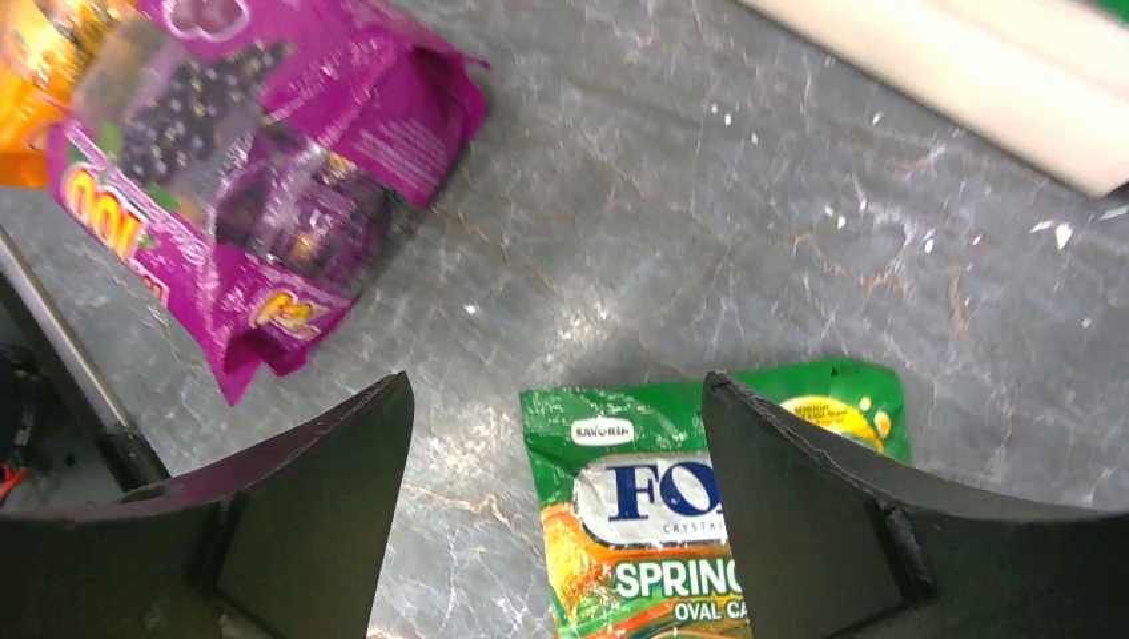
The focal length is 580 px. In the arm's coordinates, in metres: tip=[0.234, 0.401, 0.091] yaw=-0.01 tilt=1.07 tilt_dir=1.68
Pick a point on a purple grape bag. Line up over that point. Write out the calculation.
Purple grape bag: at (272, 123)
Where the gripper would land: (597, 397)
Offset right in the picture: about -0.104 m
Offset up in the picture: about 0.094 m
Picture right, in the arm's axes = (cos(yaw), sin(yaw)) = (cos(-0.01), sin(-0.01)) = (1.000, -0.010)
Picture up, in the arm's axes = (-sin(yaw), cos(yaw)) = (0.010, 1.000)
Move = offset right * picture right + offset up * picture up = -0.104 * (1.000, -0.010) + 0.094 * (0.010, 1.000) = (-0.103, 0.095) m
New position = tip + move = (0.234, 0.401) + (-0.103, 0.095) = (0.131, 0.496) m
Distance to move = sqrt((-0.103)^2 + 0.095^2) = 0.140 m
Lined up to begin with (within 0.02 m)? 0.140 >= 0.02, so no
